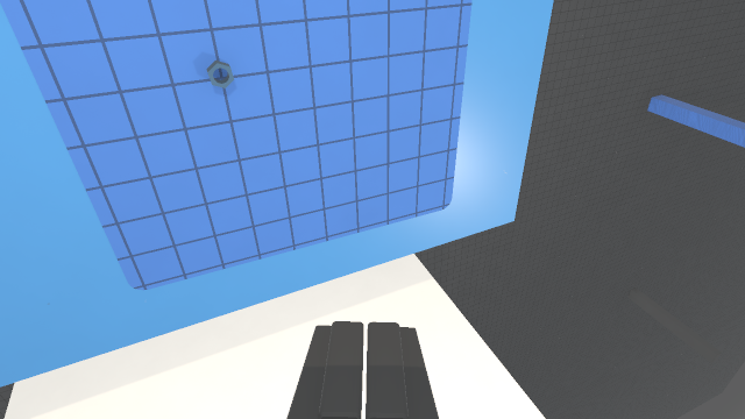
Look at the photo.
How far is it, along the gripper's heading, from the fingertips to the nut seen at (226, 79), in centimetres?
About 24.7 centimetres along the axis.
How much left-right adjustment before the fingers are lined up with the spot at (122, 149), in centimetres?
For the spot at (122, 149): 18.1 centimetres left.
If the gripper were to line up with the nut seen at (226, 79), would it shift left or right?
Should be left.
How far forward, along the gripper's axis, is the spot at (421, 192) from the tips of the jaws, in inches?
That'd be 13.8 inches.
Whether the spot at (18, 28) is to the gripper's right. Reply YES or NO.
NO
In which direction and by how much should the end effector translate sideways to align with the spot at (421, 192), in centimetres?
About 5.4 centimetres right, I think.
